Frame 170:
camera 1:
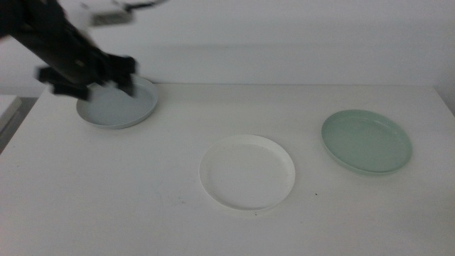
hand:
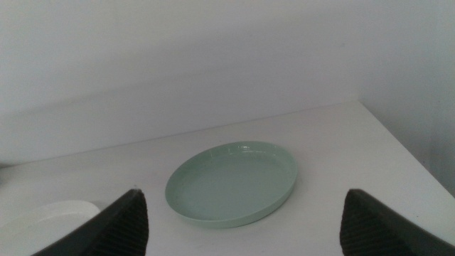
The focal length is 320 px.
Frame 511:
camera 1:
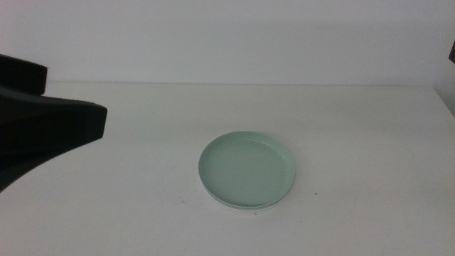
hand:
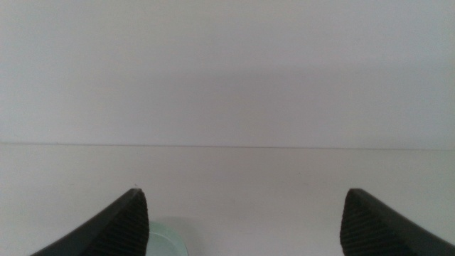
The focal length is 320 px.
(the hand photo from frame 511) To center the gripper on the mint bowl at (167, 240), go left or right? left
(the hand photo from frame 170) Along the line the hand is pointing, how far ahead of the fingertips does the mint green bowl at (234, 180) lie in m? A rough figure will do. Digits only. 0.30
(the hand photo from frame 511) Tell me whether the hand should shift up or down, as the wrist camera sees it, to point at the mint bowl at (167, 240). down
